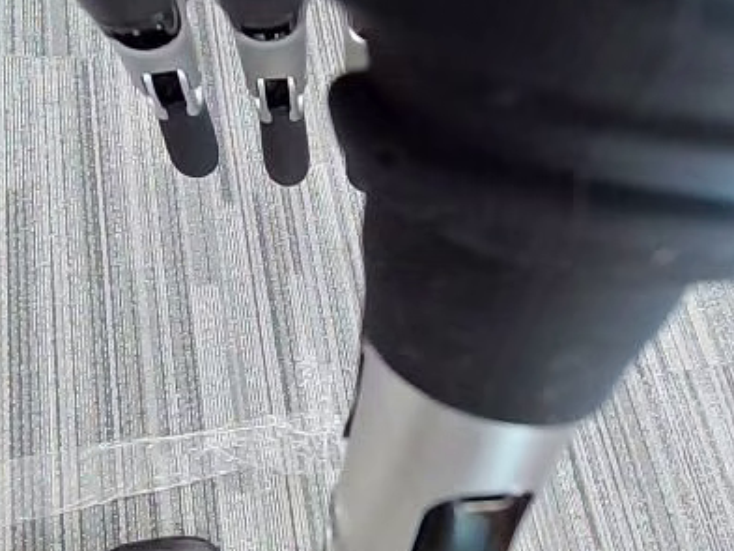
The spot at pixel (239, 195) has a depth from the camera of 0.658 m.
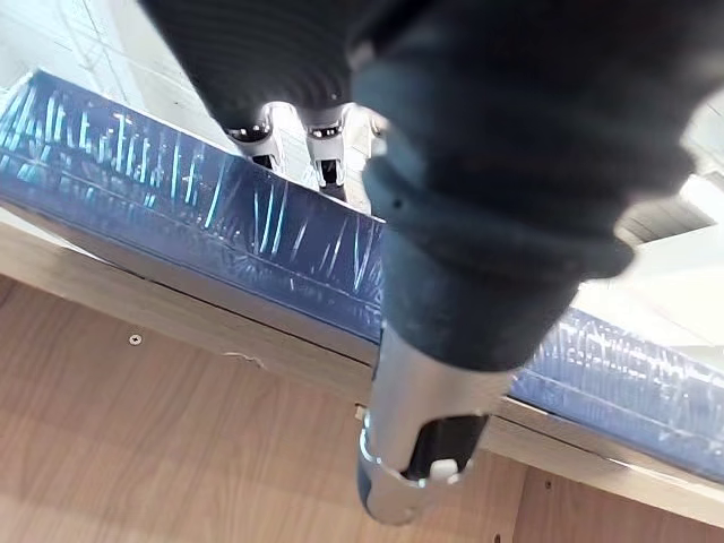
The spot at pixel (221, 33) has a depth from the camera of 0.071 m.
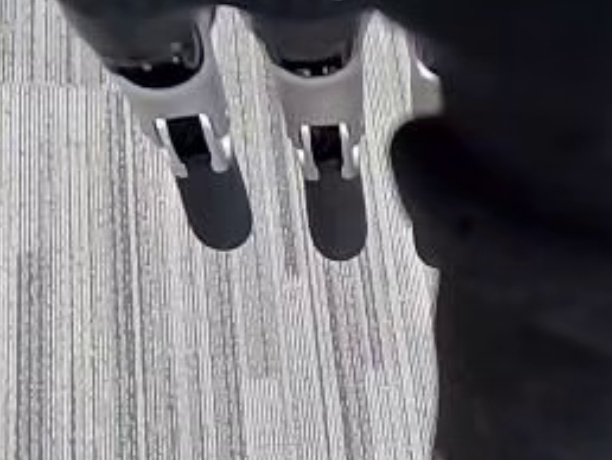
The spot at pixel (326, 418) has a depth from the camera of 0.612 m.
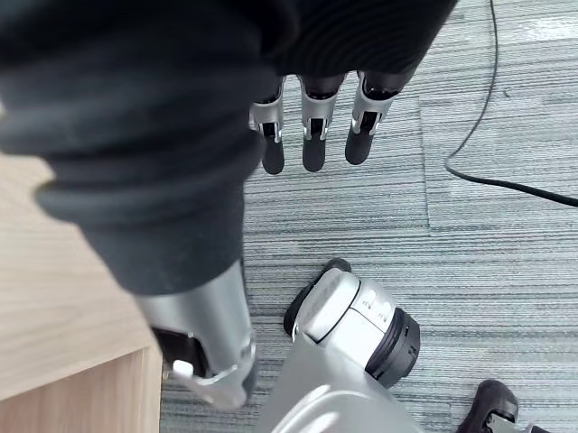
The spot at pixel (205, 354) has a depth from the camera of 0.078 m.
